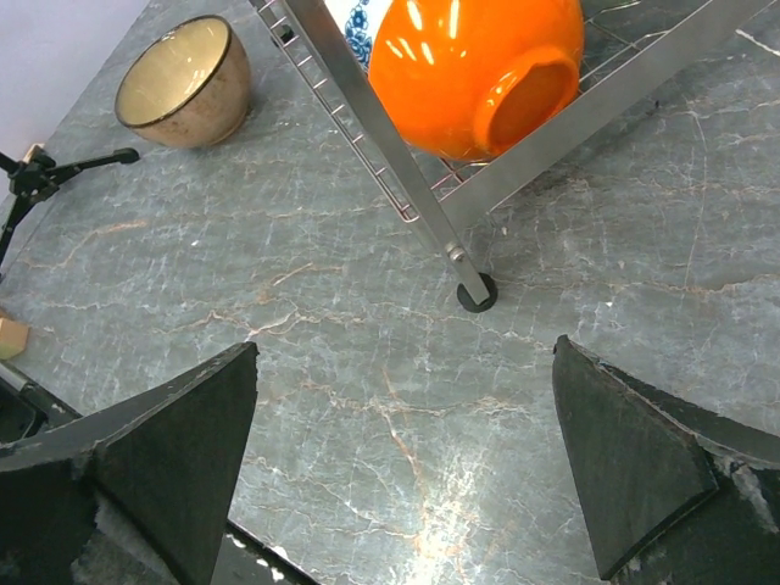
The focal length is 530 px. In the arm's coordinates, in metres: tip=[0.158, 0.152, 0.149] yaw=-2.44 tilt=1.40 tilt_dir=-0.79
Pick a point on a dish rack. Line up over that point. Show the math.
Dish rack: pixel (485, 182)
Where the gripper would land: (520, 451)
Gap right in the image ≈ 0.011 m, after correcting for the viewing angle (in raw pixels, the point is left of the landing spot)
Gap up in the image ≈ 0.115 m
Image right, in the arm's axes = (cos(yaw), sin(yaw)) = (cos(-2.44), sin(-2.44)) = (-0.764, -0.645)
Image up, in the arm's axes = (-sin(yaw), cos(yaw)) = (0.645, -0.764)
Move = gap right × image right + gap up × image up = 0.011 × (-0.764, -0.645) + 0.115 × (0.645, -0.764) = (0.066, -0.095) m
New position = tip + move = (0.158, 0.152) + (0.066, -0.095) = (0.224, 0.057) m
Length of the move = √(0.066² + (-0.095)²) = 0.116 m
Lined up before the move (within 0.02 m)? 0.116 ≥ 0.02, so no
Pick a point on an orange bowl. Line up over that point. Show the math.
Orange bowl: pixel (474, 63)
Where the gripper would land: (520, 451)
Gap right in the image ≈ 0.022 m, after correcting for the viewing angle (in raw pixels, the point is left of the landing spot)
Gap up in the image ≈ 0.140 m
Image right, in the arm's axes = (cos(yaw), sin(yaw)) = (cos(-2.44), sin(-2.44)) = (-0.764, -0.645)
Image up, in the arm's axes = (-sin(yaw), cos(yaw)) = (0.645, -0.764)
Move = gap right × image right + gap up × image up = 0.022 × (-0.764, -0.645) + 0.140 × (0.645, -0.764) = (0.073, -0.121) m
New position = tip + move = (0.158, 0.152) + (0.073, -0.121) = (0.231, 0.031) m
Length of the move = √(0.073² + (-0.121)²) = 0.141 m
Lined up before the move (within 0.02 m)? 0.141 ≥ 0.02, so no
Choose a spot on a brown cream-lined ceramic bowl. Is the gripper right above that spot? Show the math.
Brown cream-lined ceramic bowl: pixel (170, 121)
Where the gripper would land: (520, 451)
Gap right in the image ≈ -0.248 m
Gap up in the image ≈ 0.272 m
Image right, in the arm's axes = (cos(yaw), sin(yaw)) = (cos(-2.44), sin(-2.44)) = (-0.764, -0.645)
Image up, in the arm's axes = (-sin(yaw), cos(yaw)) = (0.645, -0.764)
Move = gap right × image right + gap up × image up = -0.248 × (-0.764, -0.645) + 0.272 × (0.645, -0.764) = (0.365, -0.048) m
New position = tip + move = (0.158, 0.152) + (0.365, -0.048) = (0.523, 0.104) m
Length of the move = √(0.365² + (-0.048)²) = 0.368 m
Lined up (within 0.02 m)? 0.368 ≥ 0.02, so no
